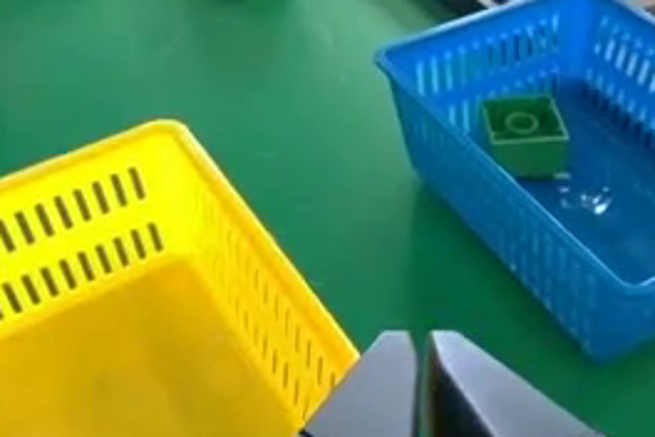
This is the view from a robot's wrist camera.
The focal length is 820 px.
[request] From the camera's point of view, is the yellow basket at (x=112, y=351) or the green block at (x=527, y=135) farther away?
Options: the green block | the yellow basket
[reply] the green block
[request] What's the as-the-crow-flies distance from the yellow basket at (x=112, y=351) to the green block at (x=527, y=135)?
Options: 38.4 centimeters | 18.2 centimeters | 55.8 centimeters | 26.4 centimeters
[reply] 18.2 centimeters
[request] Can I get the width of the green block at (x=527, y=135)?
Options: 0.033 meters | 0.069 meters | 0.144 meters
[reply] 0.033 meters
